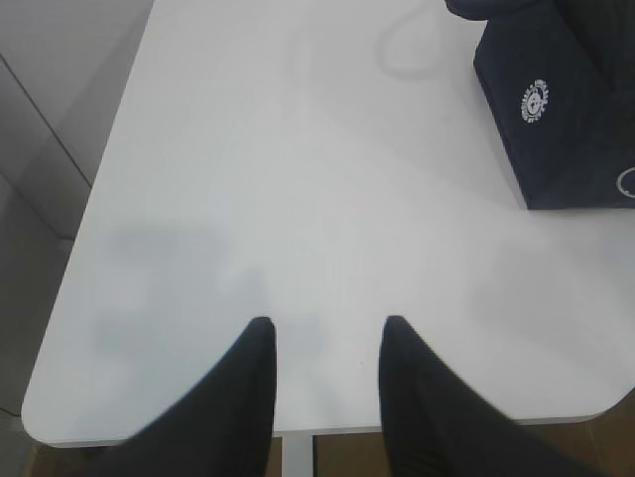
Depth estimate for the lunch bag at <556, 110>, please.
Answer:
Roughly 38.0 cm
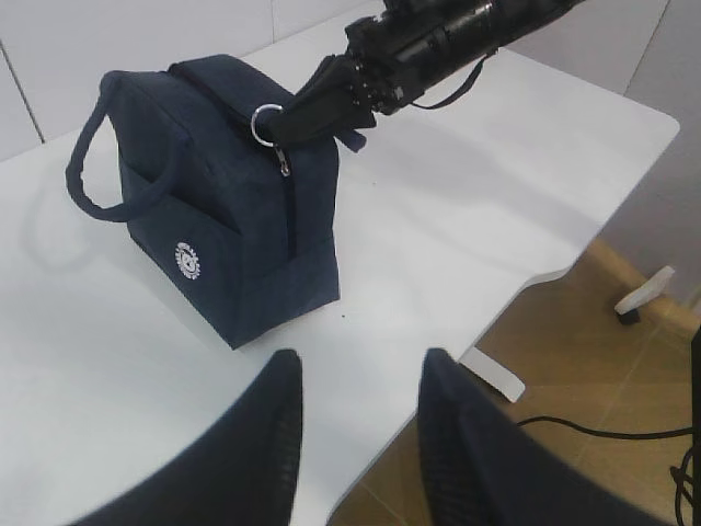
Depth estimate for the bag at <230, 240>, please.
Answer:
Roughly 42.7 cm
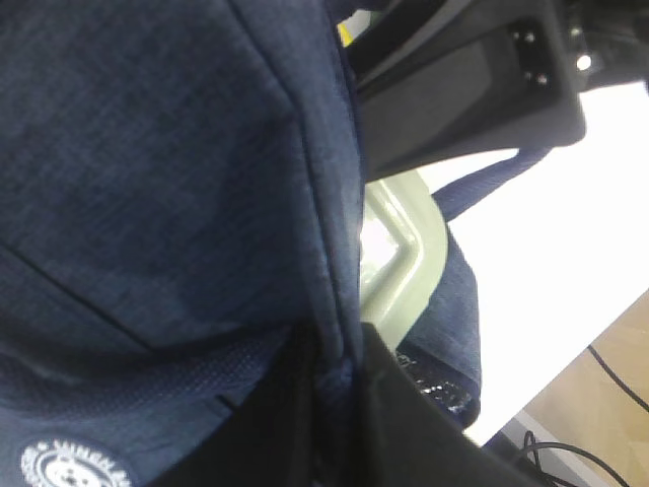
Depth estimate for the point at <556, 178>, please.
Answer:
Roughly 37.1 cm
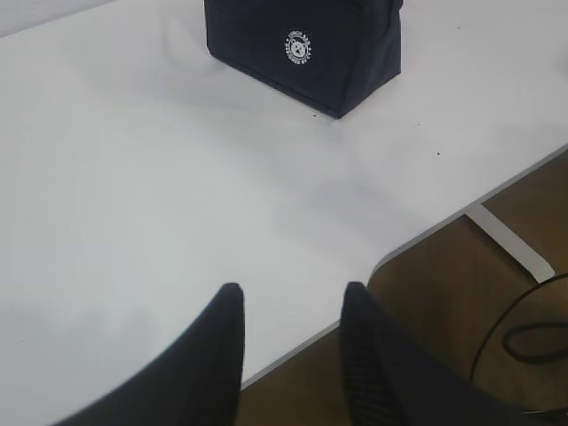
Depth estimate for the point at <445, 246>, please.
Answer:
Roughly 118.0 cm
